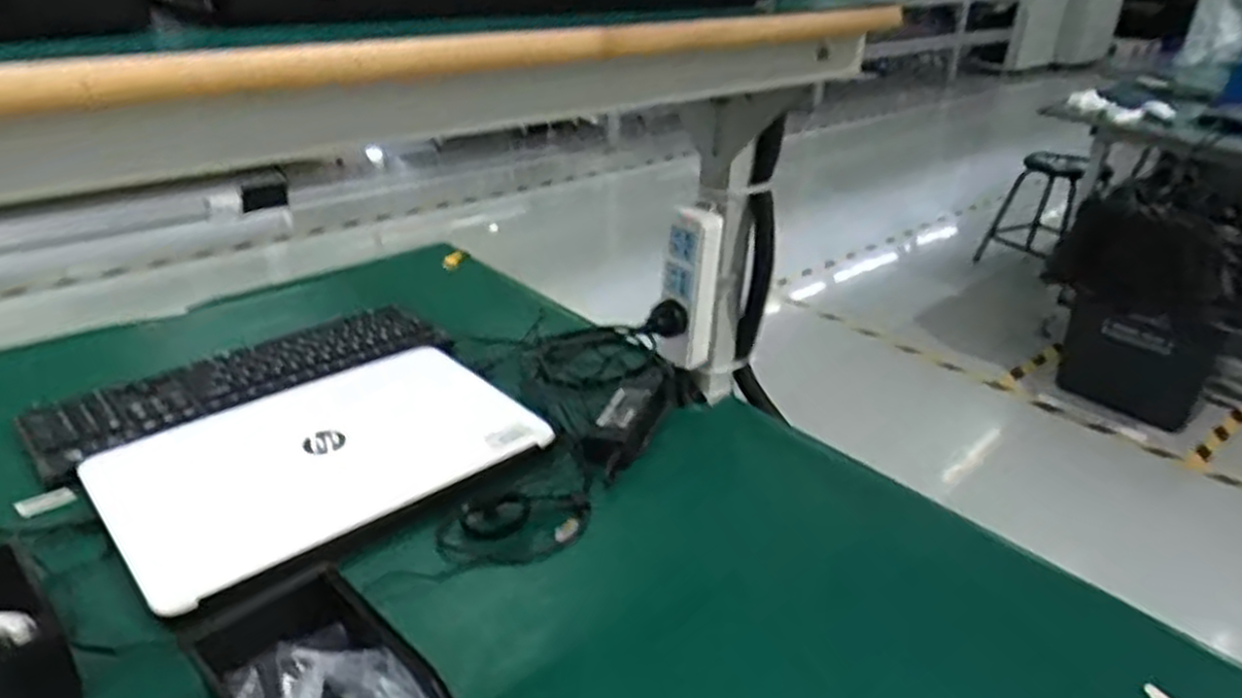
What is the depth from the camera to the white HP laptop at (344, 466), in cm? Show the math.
Opposite edges: (115, 547), (480, 375)
Physical span parallel to the image plane ≈ 39.0 cm
Apparent span = √((480 − 115)² + (547 − 375)²) = 403 px
Focal length ≈ 820 px
Depth = focal length × physical span / apparent span = 820 × 39.0 / 403 = 79.4 cm
